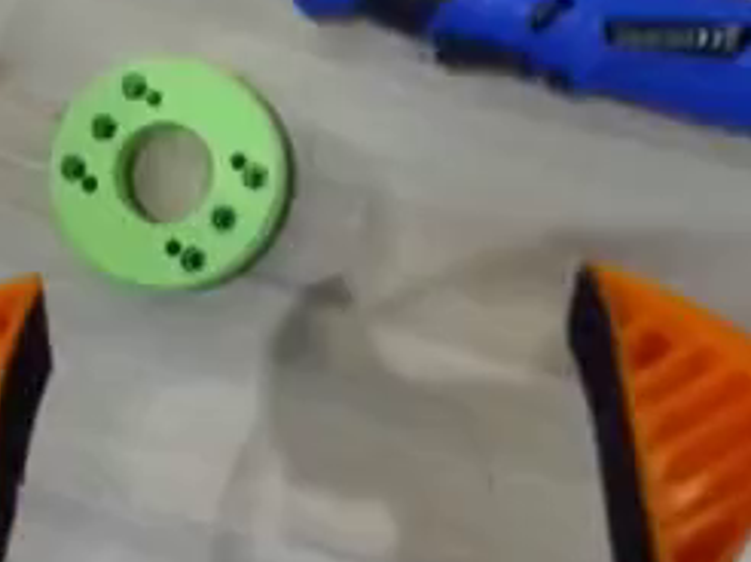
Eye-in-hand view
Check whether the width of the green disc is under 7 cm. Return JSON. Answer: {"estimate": false}
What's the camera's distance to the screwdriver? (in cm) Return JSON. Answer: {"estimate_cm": 37}
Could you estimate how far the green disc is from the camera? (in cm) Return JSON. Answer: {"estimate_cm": 43}
